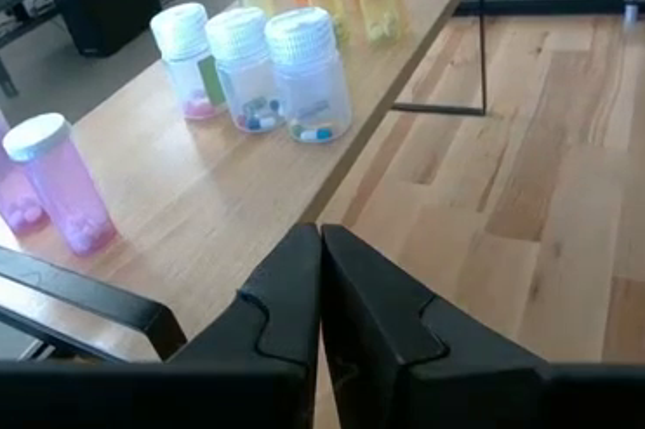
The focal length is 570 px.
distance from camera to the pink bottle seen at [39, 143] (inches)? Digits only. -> 9
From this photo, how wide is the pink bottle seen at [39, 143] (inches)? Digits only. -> 1
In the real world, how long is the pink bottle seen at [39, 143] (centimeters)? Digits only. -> 7
